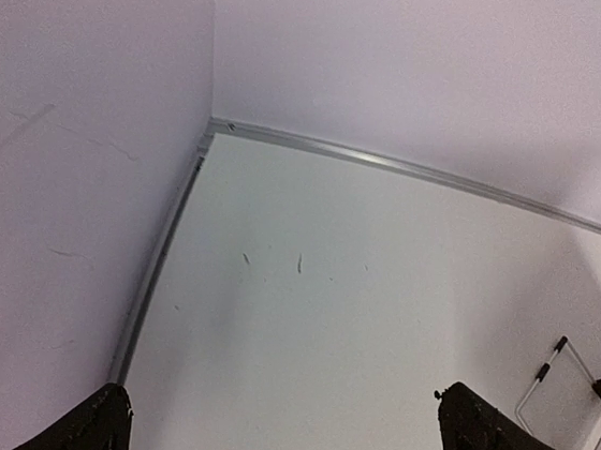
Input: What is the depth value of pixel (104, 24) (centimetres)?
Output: 20.3cm
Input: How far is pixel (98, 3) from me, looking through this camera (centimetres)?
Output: 18.6cm
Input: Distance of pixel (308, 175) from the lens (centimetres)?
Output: 50.7cm
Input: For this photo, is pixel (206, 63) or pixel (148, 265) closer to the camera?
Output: pixel (148, 265)
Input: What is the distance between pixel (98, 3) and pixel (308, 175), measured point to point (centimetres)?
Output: 36.1cm
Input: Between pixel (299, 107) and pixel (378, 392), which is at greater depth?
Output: pixel (299, 107)
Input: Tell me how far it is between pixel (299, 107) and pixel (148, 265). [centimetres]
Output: 31.7cm
